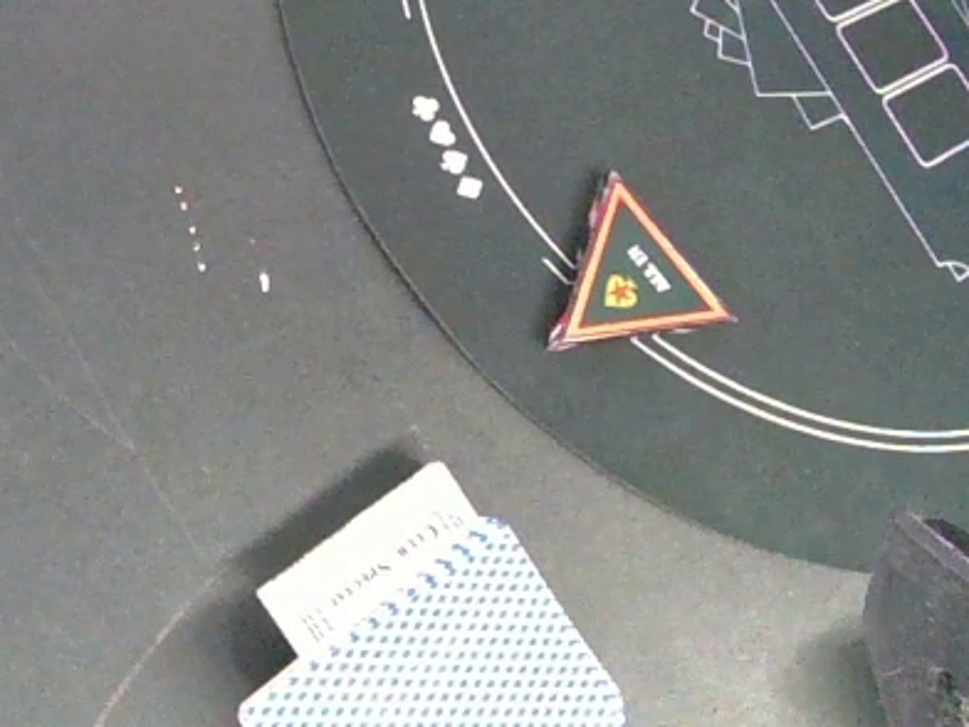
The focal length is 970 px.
Operator: Fingertips to the red triangle marker @ (631, 275): how far? Answer in mm.
Robot: 249 millimetres
